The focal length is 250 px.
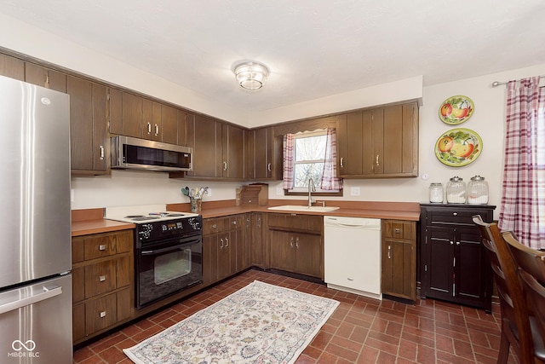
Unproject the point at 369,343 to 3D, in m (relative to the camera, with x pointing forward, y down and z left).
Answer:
(1.96, 1.27, -0.76)

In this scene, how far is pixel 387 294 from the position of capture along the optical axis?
2703 mm

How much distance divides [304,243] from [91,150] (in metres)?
2.52

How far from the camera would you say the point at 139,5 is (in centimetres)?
170

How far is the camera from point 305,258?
324 centimetres

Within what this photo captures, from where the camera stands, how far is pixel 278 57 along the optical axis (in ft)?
7.84

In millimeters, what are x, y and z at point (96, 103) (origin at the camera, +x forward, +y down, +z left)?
(2268, -714, 1602)

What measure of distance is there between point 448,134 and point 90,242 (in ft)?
12.5

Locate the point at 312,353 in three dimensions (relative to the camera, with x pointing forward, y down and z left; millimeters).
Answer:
(1839, 1264, -292)

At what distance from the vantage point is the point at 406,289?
2.60 meters

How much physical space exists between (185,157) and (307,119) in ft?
5.84

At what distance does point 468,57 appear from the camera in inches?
94.7

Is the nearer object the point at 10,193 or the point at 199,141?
the point at 10,193

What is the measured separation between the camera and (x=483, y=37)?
208cm

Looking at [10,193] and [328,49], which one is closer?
[10,193]

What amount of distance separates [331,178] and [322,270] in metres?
1.30

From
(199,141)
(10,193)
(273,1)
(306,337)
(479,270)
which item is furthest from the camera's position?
(199,141)

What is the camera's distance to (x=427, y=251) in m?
2.68

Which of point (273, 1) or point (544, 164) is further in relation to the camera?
point (544, 164)

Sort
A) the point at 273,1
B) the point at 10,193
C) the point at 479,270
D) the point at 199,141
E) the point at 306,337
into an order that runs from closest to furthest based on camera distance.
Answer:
the point at 10,193, the point at 273,1, the point at 306,337, the point at 479,270, the point at 199,141

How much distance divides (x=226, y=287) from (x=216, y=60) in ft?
8.41

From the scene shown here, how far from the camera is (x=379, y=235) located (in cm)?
272

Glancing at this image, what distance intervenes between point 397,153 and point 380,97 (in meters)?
0.72
